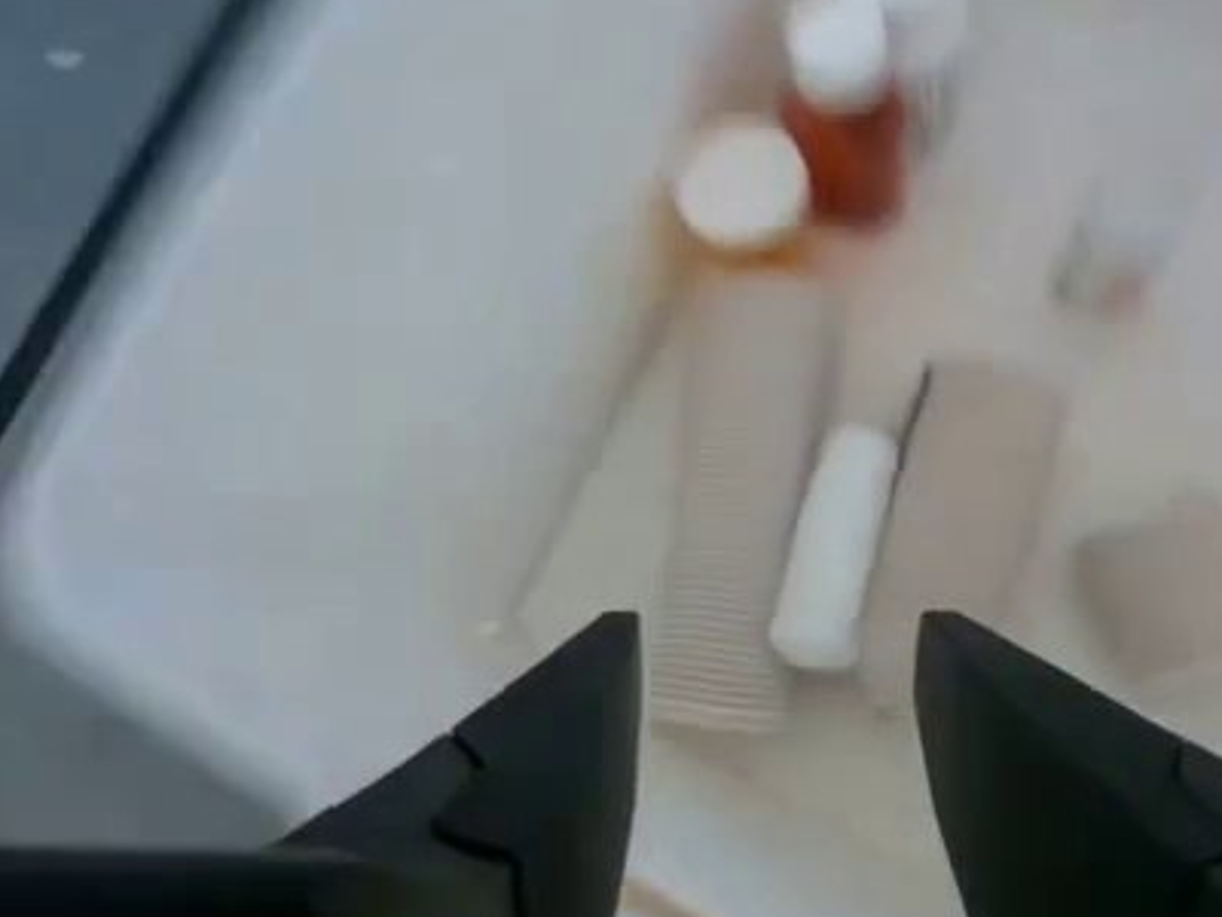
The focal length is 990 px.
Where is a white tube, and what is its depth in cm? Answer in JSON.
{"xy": [835, 548], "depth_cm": 32.9}
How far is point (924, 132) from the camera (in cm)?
38.2
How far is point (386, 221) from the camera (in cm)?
24.8
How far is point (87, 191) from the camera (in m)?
1.61
